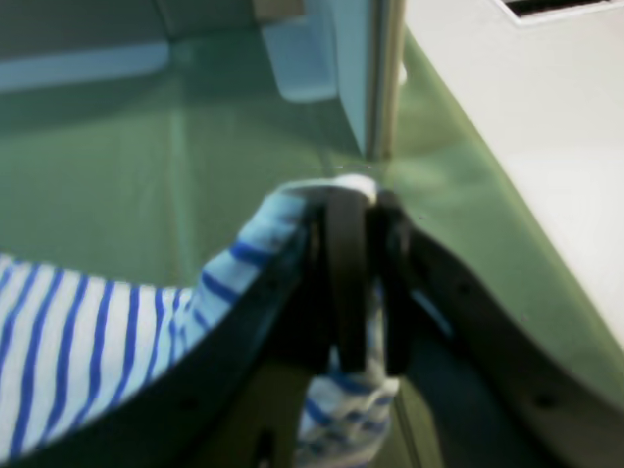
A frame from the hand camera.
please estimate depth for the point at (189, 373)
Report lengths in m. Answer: 0.066
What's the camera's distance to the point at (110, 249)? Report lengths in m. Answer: 0.391
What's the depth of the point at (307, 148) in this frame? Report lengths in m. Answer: 0.438
